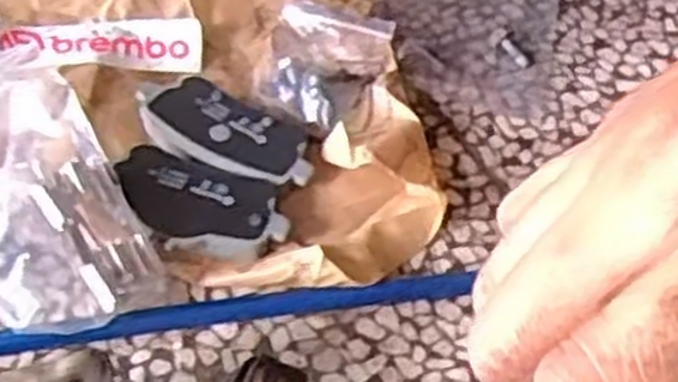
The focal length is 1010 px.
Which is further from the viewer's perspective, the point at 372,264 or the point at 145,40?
the point at 145,40

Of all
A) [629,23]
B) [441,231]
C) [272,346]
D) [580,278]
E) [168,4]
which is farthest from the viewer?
[629,23]

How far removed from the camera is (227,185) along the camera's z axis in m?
0.53

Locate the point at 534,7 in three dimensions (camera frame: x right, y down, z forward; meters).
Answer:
(0.131, -0.123, 0.678)

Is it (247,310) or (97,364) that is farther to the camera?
(247,310)

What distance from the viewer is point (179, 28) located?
60.1cm

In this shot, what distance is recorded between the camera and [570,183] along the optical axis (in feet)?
0.62

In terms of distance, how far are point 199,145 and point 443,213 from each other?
0.451ft

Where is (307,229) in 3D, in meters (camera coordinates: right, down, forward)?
(-0.016, 0.020, 0.534)

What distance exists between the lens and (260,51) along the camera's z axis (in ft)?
2.02

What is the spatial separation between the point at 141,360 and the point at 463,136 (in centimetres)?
23.2

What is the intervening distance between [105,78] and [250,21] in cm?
10.0

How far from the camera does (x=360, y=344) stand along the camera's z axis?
1.639 feet

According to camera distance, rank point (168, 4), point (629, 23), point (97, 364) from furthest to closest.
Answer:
point (629, 23) → point (168, 4) → point (97, 364)

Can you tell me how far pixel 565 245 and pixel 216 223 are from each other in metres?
0.35

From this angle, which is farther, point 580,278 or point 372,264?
point 372,264

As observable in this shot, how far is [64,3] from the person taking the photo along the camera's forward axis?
603 mm

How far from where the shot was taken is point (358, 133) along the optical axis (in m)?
0.57

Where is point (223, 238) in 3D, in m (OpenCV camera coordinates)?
(-0.058, 0.024, 0.510)

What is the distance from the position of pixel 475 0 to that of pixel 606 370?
0.55 meters

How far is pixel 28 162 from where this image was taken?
500 mm

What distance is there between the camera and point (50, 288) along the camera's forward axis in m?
0.50

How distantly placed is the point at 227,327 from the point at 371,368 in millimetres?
73
